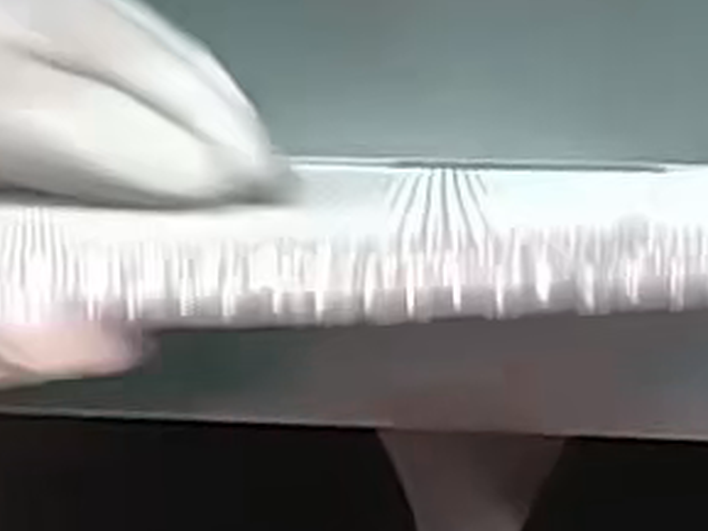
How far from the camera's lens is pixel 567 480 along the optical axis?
70.8 centimetres

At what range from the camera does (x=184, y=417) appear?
23.91 inches

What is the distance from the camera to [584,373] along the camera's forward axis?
1.880 ft

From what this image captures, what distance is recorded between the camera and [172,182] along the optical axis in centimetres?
24.4

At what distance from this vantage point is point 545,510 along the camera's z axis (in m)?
0.706

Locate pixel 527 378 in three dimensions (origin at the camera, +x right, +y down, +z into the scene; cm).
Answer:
(7.2, 4.6, 57.6)

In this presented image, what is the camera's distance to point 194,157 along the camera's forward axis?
245 millimetres

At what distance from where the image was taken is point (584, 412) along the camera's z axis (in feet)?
1.904

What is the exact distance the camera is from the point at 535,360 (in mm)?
573

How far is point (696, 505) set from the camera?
655 mm
